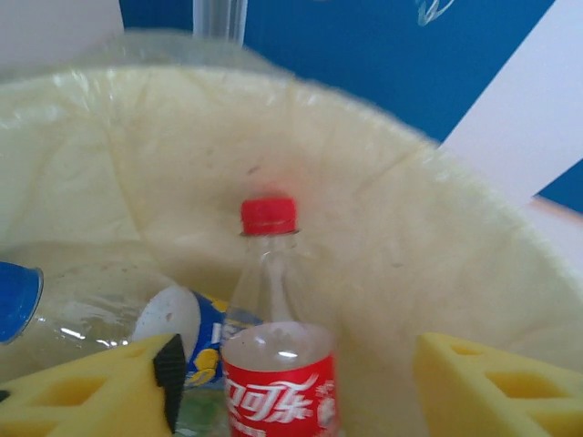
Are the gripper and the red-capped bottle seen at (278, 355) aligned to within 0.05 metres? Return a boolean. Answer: False
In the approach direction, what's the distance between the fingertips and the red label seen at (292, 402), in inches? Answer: About 1.7 inches
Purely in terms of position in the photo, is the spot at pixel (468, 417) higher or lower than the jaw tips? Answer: Lower
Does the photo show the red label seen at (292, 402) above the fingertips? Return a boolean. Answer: False
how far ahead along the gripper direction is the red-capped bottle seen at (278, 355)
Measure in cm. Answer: About 5.8 centimetres
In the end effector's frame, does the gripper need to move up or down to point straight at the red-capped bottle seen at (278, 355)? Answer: Down
